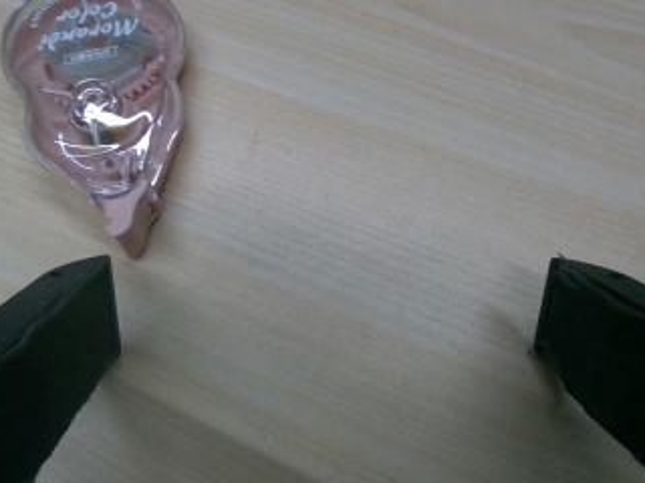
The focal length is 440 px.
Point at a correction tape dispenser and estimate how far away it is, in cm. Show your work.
Pixel: (91, 53)
Edges: (27, 128), (180, 128)
Size in the image = 180 - 27 = 153 px
Real size ≈ 3.8 cm
Distance from the camera = focal length · real size / size in the image = 440 · 3.8 / 153 = 10.9 cm
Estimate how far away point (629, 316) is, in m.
0.06
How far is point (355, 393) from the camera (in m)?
0.10
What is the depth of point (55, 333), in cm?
6.5
